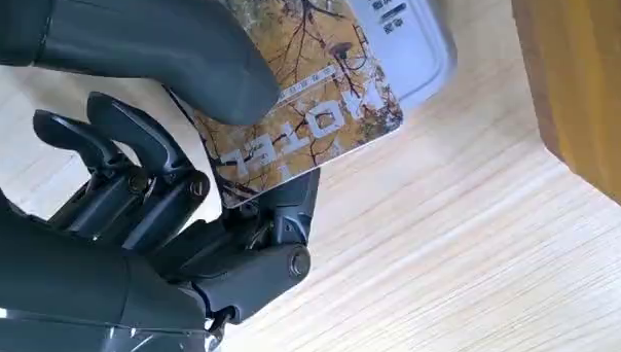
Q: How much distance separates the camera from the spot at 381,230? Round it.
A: 20 centimetres
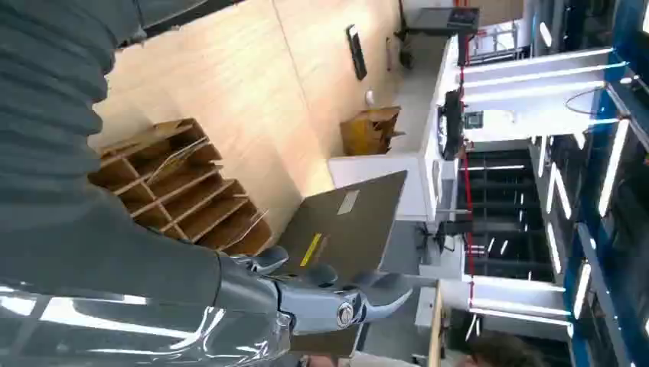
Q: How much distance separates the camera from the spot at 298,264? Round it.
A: 55 centimetres
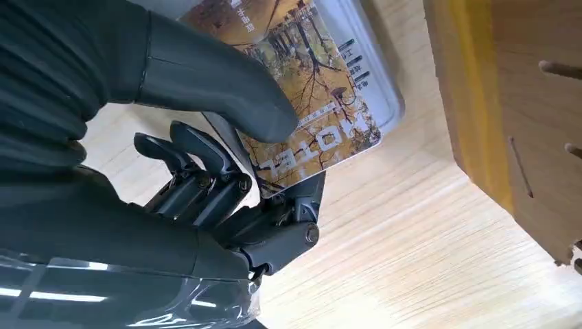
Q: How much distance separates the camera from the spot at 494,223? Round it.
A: 21 centimetres
